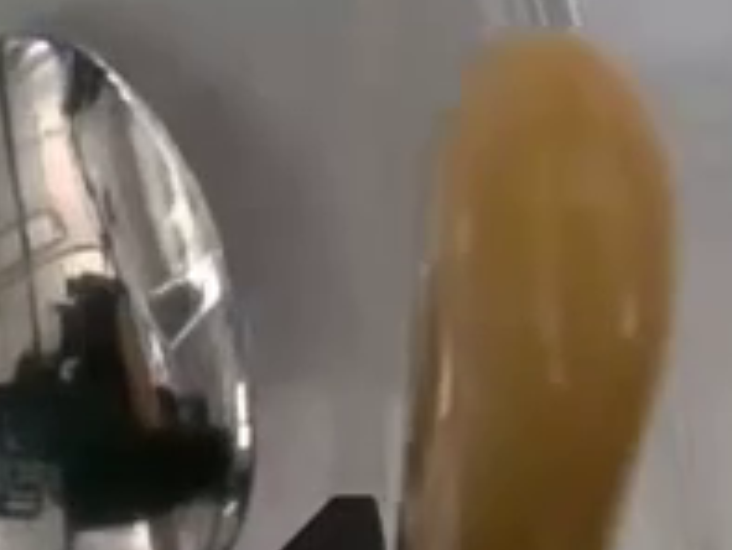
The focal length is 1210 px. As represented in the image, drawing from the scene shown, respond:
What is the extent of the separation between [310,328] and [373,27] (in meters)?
0.034

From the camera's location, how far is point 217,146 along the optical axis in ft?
0.435

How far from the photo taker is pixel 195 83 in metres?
0.130

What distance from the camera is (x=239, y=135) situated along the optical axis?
13.2 centimetres

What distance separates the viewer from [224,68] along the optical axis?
13.0cm

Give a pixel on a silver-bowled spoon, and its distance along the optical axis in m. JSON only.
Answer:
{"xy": [46, 377], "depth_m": 0.118}

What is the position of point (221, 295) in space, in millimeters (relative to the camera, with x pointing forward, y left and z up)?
(121, 15, -2)

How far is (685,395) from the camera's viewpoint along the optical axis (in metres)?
0.143

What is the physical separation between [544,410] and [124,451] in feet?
0.206

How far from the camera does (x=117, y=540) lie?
0.118 m

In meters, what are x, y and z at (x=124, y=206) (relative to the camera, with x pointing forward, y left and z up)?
(0.119, 0.024, 0.007)

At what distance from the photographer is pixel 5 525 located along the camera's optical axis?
117 mm

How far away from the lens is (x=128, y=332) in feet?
0.388
